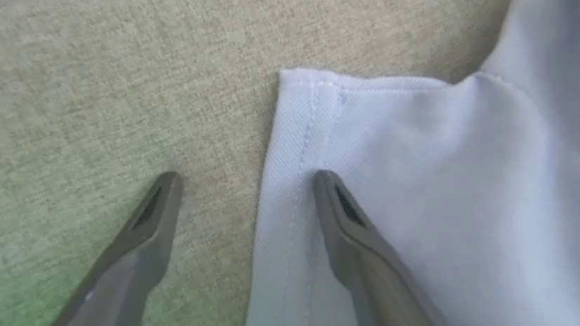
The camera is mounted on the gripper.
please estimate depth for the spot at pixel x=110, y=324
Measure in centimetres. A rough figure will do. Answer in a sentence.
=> Relative to the camera, the spot at pixel x=110, y=324 sits at a depth of 6 cm.
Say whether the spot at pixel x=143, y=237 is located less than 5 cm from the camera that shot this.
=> no
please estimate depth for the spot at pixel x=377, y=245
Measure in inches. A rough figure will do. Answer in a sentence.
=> The spot at pixel x=377, y=245 appears at a camera distance of 3 in.
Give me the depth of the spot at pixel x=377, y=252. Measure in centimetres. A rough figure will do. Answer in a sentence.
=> The range from the camera to the spot at pixel x=377, y=252 is 8 cm.
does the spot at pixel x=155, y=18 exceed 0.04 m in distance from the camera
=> yes
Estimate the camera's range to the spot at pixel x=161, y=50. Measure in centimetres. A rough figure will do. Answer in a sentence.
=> The spot at pixel x=161, y=50 appears at a camera distance of 9 cm.
